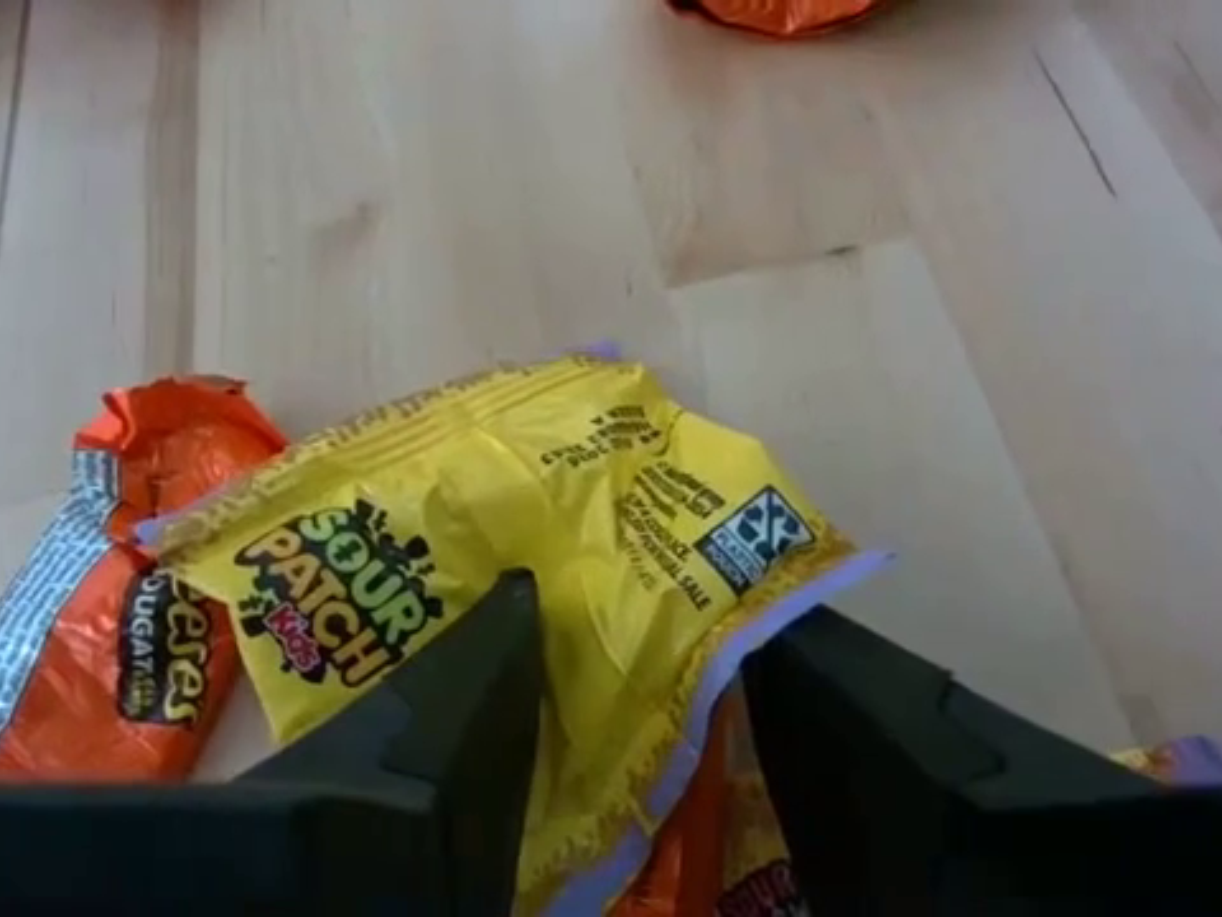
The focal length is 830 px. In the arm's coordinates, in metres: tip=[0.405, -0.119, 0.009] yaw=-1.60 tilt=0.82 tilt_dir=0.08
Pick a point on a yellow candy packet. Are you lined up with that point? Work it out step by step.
Yellow candy packet: pixel (540, 467)
Spot straight below the gripper: (643, 610)
Gap right in the image ≈ -0.012 m
Gap up in the image ≈ 0.015 m
Image right, in the arm's axes = (cos(yaw), sin(yaw)) = (cos(-1.60), sin(-1.60)) = (-0.029, -1.000)
Image up, in the arm's axes = (-sin(yaw), cos(yaw)) = (1.000, -0.029)
Move = gap right × image right + gap up × image up = -0.012 × (-0.029, -1.000) + 0.015 × (1.000, -0.029) = (0.015, 0.012) m
Target = tip + move = (0.405, -0.119) + (0.015, 0.012) = (0.420, -0.107) m
Distance to move = √(0.015² + 0.012²) = 0.019 m
Lined up (within 0.02 m)? 0.019 < 0.02, so yes
